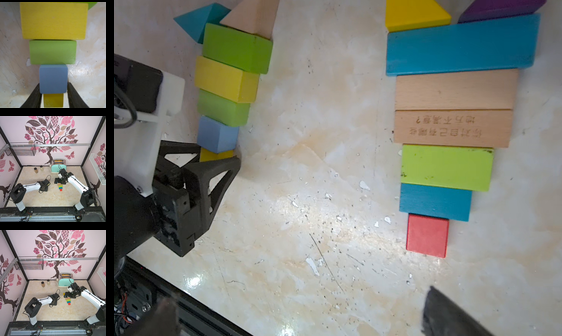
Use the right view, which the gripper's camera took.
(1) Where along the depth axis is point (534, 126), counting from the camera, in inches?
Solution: 7.9
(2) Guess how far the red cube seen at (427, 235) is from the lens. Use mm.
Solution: 223
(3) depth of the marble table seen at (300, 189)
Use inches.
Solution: 10.5
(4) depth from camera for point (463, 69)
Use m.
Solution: 0.193
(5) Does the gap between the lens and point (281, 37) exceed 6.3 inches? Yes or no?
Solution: yes
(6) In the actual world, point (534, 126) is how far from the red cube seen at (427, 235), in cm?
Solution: 10.4
